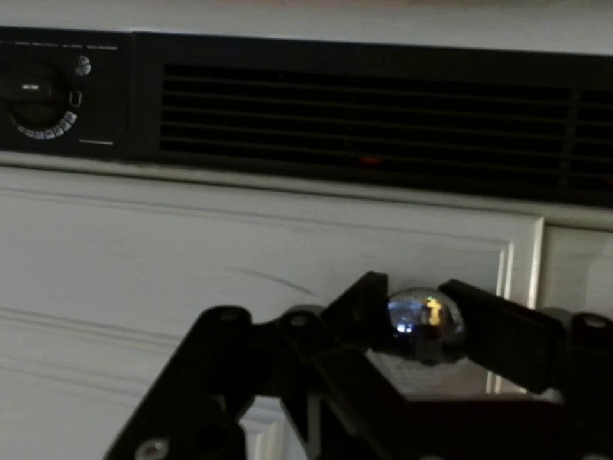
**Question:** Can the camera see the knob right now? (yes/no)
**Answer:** Yes

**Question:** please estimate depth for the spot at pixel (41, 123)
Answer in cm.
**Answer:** 19.9 centimetres from the camera.

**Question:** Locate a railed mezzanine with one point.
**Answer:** I can't answer that: there isn't a railed mezzanine in the photo.

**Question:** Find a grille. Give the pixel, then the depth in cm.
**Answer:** (357, 106), 17.3 centimetres

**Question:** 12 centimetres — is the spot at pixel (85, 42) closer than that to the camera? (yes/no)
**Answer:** No

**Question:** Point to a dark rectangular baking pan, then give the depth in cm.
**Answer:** I can't find the dark rectangular baking pan in this picture.

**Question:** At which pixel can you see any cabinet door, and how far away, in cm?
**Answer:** (133, 255), 20.1 centimetres

